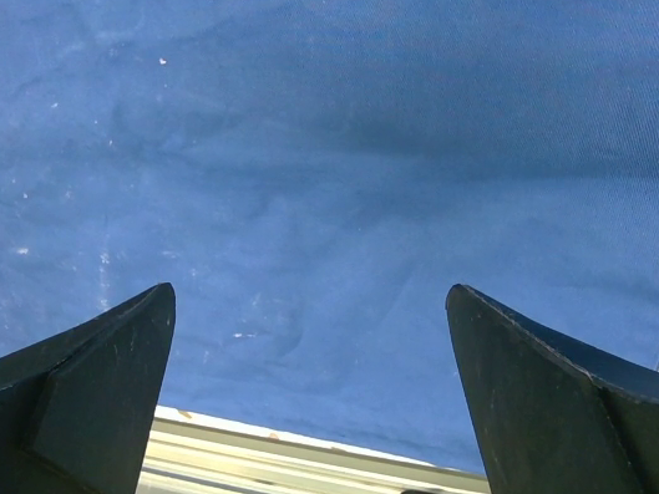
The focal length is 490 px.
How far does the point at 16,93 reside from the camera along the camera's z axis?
8.26 inches

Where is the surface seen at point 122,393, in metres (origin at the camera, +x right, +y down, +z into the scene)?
(-0.046, 0.032, 0.107)

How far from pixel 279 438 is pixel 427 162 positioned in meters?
0.254

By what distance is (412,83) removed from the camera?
0.174m

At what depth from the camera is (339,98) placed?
18.2 centimetres

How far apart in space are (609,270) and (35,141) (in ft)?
0.863

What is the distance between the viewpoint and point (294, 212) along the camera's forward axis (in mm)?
224

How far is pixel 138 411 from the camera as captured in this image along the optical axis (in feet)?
0.383

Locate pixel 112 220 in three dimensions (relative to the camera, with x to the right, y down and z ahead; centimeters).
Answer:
(-11.4, -1.4, 25.3)

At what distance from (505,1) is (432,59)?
0.028 metres

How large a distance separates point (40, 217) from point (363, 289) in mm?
179

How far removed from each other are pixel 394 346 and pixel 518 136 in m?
0.132

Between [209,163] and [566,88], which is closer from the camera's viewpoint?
[566,88]

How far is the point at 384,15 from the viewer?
0.540ft

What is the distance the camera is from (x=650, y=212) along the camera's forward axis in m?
0.185

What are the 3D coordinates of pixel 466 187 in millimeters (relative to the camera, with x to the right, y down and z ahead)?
(54, -24, 195)

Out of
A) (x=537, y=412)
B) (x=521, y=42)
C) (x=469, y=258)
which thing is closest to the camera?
(x=537, y=412)

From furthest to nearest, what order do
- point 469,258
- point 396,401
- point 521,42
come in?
point 396,401 → point 469,258 → point 521,42

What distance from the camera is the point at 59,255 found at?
280 millimetres

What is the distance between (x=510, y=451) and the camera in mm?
104

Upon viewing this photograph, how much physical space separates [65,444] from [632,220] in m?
0.198

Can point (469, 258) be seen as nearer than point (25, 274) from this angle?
Yes
